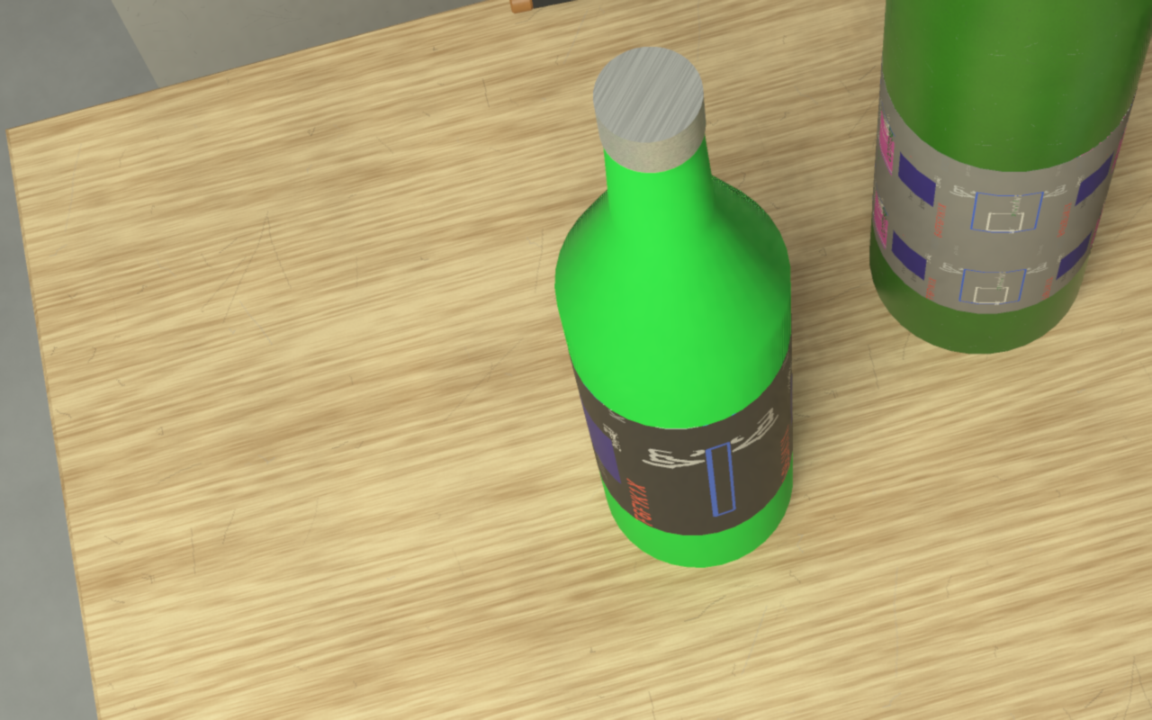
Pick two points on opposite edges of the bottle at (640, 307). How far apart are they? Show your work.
Real span ≈ 7.4 cm
Edges: (558, 309), (790, 305)
Apparent span = √((790 - 558)² + (309 - 305)²) = 232 px
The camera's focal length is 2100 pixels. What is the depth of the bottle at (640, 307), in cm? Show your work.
Depth = focal length × real span / apparent span = 2100 × 7.4 / 232 = 67.0 cm
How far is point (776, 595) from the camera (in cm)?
82.0
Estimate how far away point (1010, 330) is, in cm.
83.2
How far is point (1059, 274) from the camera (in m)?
0.799
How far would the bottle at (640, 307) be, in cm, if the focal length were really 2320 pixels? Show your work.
Depth = focal length × real span / apparent span = 2320 × 7.4 / 232 = 74.0 cm
